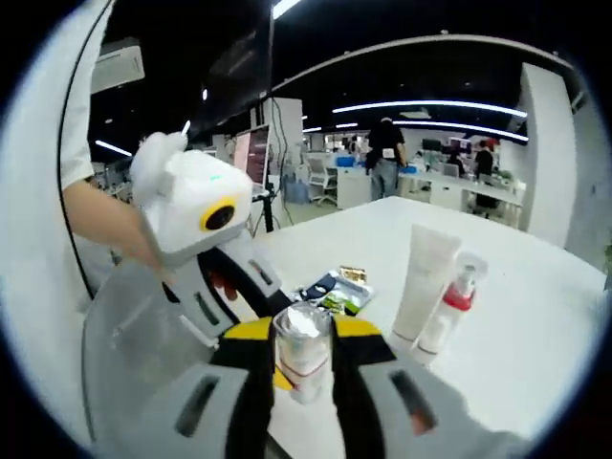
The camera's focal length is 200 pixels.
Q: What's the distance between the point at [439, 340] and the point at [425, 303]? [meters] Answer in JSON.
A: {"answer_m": 0.05}
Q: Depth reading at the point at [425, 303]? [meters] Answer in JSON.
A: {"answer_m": 0.19}
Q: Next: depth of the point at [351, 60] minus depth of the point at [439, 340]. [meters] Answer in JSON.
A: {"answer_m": 2.26}
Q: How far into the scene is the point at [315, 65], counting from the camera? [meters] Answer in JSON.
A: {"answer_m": 2.66}
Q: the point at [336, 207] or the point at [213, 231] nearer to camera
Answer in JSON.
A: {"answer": "point at [213, 231]"}
